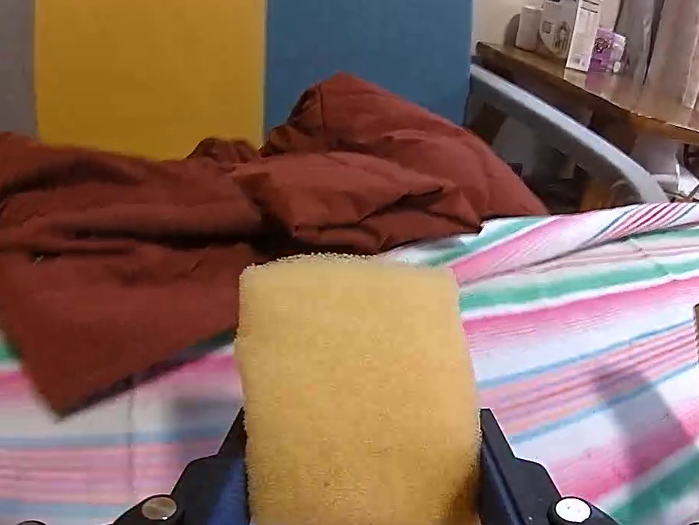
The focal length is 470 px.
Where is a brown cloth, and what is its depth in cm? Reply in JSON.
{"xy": [111, 262], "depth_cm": 17.4}
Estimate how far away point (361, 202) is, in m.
0.231
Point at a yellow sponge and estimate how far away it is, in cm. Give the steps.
Position in the image: (351, 352)
Edge pixels: (244, 396), (475, 396)
Span in the image = 475 − 244 = 231 px
True span ≈ 5.2 cm
Depth = focal length × true span ÷ span in the image = 470 × 5.2 ÷ 231 = 10.6 cm
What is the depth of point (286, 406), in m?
0.096
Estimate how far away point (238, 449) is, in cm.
9.6
